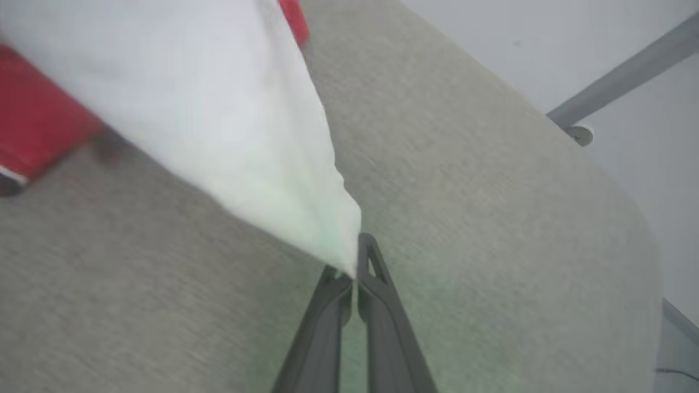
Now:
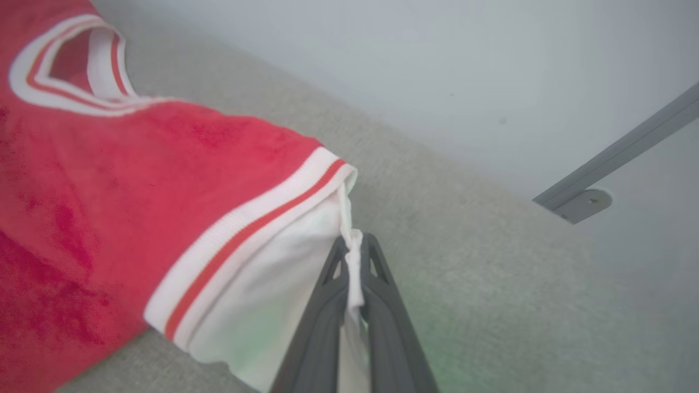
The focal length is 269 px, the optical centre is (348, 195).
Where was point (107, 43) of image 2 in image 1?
out of view
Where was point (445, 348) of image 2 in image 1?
[443, 163]
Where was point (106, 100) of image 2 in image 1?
out of view
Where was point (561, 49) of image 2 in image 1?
out of view
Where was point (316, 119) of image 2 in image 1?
out of view
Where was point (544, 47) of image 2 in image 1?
out of view
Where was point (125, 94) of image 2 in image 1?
out of view
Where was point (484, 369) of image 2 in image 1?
[468, 181]
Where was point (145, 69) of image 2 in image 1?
out of view
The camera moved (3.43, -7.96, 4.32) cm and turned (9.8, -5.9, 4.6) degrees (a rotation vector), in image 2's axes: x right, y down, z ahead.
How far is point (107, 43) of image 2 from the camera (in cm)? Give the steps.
Match in image 1: out of view, so can't triangulate
Depth ≈ 19.7 cm
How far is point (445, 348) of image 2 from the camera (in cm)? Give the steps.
Match in image 1: (443, 163)
Lens distortion: small
Without the rotation = (443, 163) rotated by (-9.8, 5.9, -4.6) degrees = (473, 200)
Disparity in y = 200 - 348 = -148 px
Pixels from centre = 200 - 195 = 5 px
Depth = (focal length × move down - pixels from centre × move ahead) / disparity = (269 × (-7.96) - 5 × 4.32) / (-148) = (-2141.24 - 21.6) / (-148) = -2162.84 / (-148) = 14.6 cm
